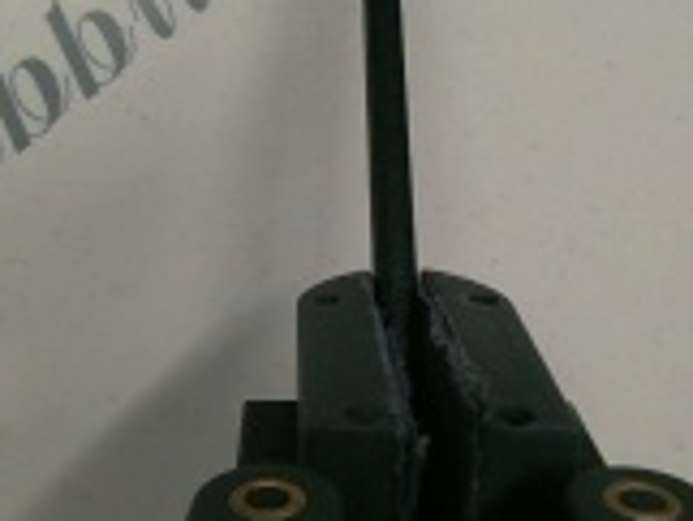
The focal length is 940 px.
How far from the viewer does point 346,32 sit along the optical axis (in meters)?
0.158

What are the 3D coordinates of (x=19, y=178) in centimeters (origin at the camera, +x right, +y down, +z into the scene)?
(-4.8, -1.2, 13.7)

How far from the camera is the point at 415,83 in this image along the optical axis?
156 millimetres

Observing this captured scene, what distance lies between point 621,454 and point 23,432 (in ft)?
0.271

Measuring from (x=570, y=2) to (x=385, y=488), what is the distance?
12.0 cm

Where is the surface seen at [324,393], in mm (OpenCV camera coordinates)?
(-2, 11, 80)

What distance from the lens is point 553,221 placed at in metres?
0.148

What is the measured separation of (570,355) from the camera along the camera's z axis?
138mm

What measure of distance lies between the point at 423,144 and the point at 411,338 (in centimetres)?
5.8

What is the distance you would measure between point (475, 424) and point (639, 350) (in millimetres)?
73

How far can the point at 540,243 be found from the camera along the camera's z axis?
14.6 cm

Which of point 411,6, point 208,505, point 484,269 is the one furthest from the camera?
point 411,6

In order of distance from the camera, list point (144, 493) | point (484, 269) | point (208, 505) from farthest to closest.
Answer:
1. point (484, 269)
2. point (144, 493)
3. point (208, 505)

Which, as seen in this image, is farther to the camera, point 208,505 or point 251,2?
point 251,2

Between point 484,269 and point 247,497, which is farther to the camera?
point 484,269

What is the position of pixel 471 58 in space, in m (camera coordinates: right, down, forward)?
(0.021, -0.034, 0.160)

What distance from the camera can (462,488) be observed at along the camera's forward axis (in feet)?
0.250

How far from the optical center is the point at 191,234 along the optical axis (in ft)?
0.450

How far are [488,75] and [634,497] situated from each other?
0.329 ft

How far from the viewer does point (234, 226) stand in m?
0.139

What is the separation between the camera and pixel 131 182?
0.139 metres

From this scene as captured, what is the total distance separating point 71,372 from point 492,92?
0.082 m

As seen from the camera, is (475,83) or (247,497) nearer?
(247,497)
